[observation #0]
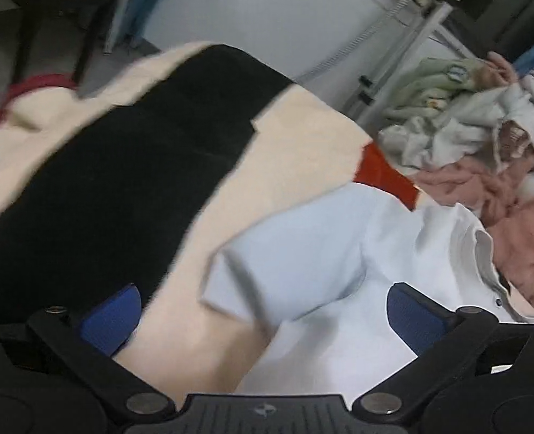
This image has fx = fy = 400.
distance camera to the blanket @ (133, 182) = 8.7 inches
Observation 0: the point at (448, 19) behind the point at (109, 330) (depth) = 46.4 inches
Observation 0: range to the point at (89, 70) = 54.4 inches
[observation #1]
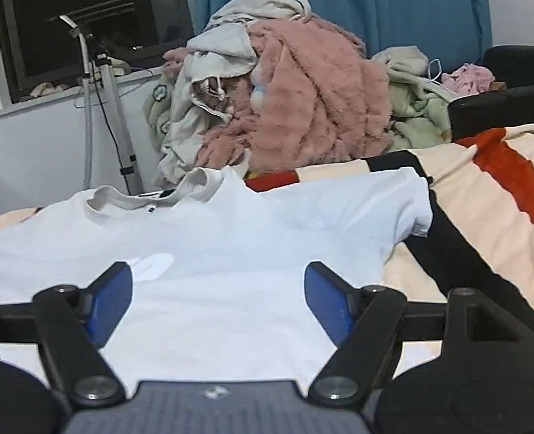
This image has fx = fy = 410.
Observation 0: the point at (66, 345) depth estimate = 3.1 inches
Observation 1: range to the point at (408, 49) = 61.6 inches
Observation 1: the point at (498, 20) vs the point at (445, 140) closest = The point at (445, 140)
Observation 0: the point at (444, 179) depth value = 40.3 inches
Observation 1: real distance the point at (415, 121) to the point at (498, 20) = 39.2 inches
